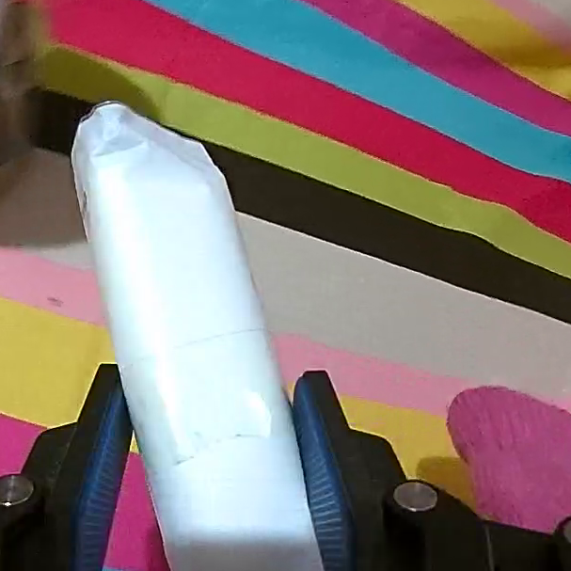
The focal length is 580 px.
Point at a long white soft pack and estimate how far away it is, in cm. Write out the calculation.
Pixel: (192, 293)
Edge pixels: (135, 430), (281, 383)
Size in pixels = sqrt((281 - 135)^2 + (430 - 383)^2) = 153 px
Physical size ≈ 3.0 cm
Distance = focal length * physical size / size in pixels = 580 * 3.0 / 153 = 11.4 cm
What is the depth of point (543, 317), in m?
0.35
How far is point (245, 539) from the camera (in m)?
0.10
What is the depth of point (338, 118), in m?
0.41
